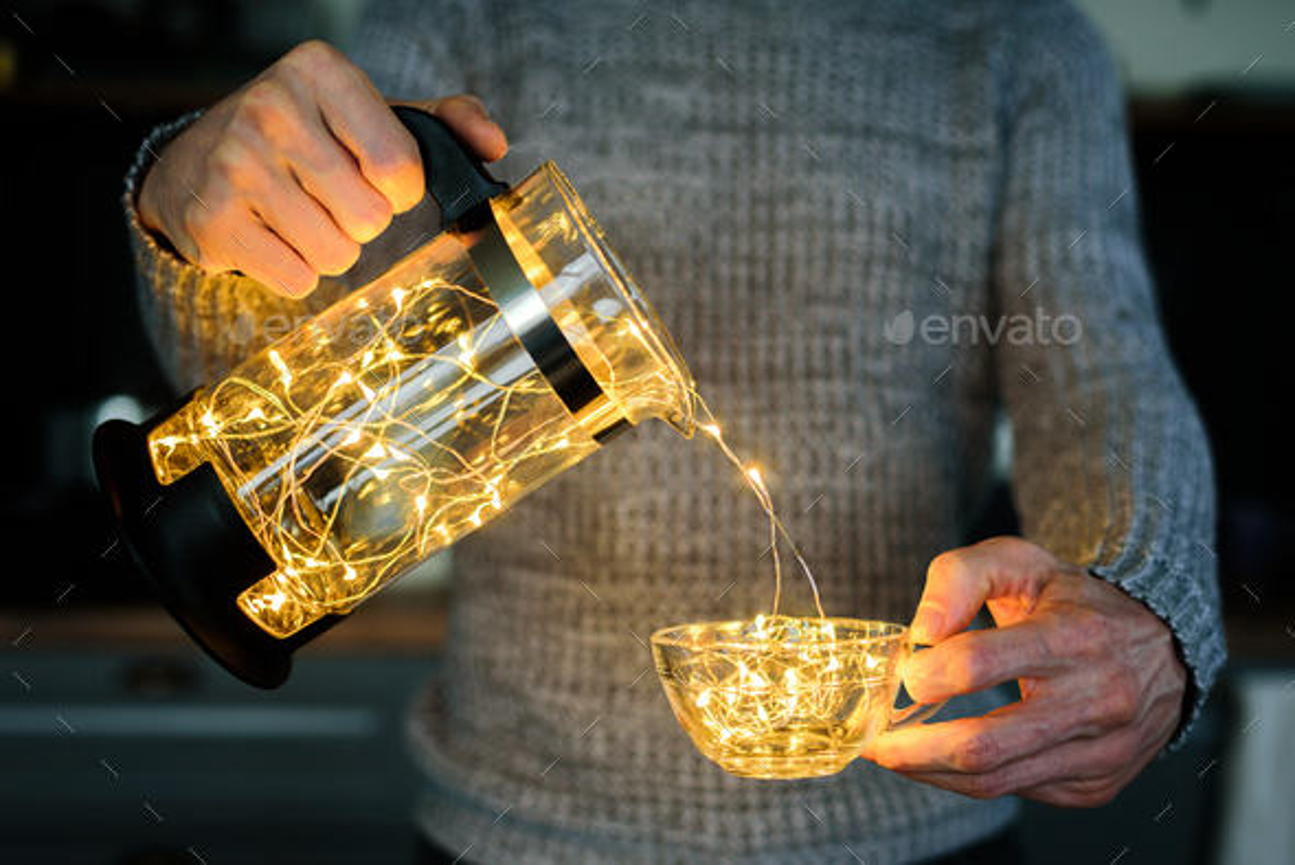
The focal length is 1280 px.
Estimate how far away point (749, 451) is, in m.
0.702
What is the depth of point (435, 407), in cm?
47.5
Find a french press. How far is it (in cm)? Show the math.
Pixel: (393, 416)
Endpoints: (152, 587), (617, 257)
Size in the image = √((617 - 152)² + (587 - 257)²) = 570 px
Real size ≈ 21.2 cm
Distance = focal length · real size / size in the image = 1280 · 21.2 / 570 = 47.6 cm
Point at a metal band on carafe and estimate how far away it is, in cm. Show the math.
Pixel: (536, 323)
Endpoints: (466, 214), (609, 440)
Size in the image = √((609 - 466)² + (440 - 214)²) = 267 px
Real size ≈ 9.5 cm
Distance = focal length · real size / size in the image = 1280 · 9.5 / 267 = 45.5 cm
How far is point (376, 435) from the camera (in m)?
0.472
